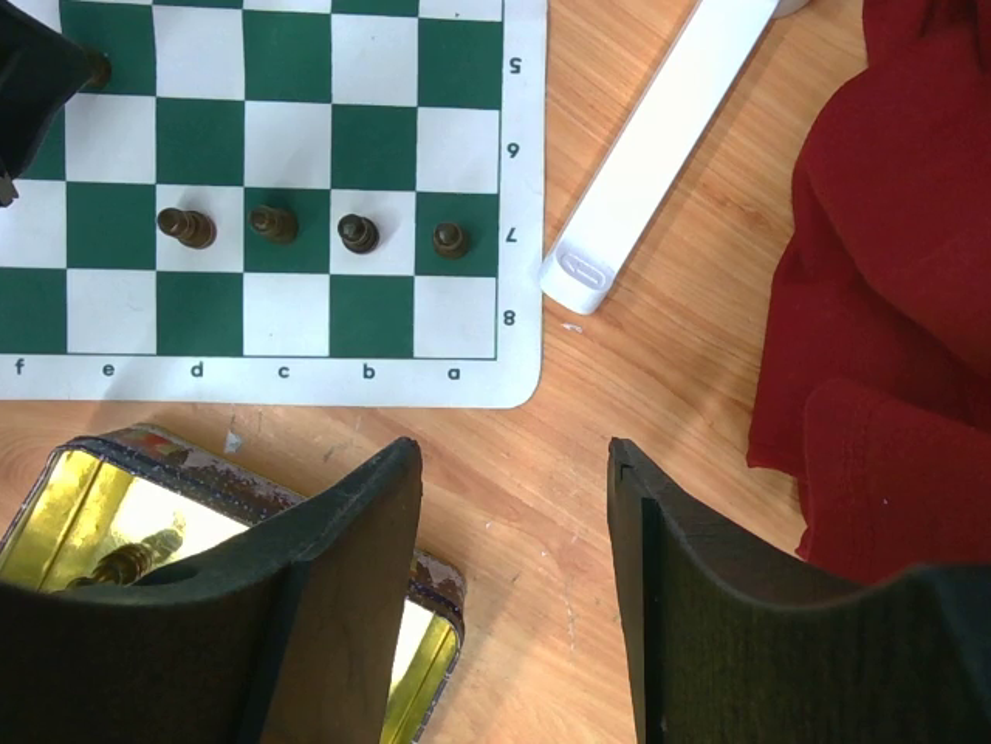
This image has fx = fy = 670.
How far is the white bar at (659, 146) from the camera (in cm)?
28.2
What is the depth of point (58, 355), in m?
0.284
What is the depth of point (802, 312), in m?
0.288
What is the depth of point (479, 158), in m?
0.295
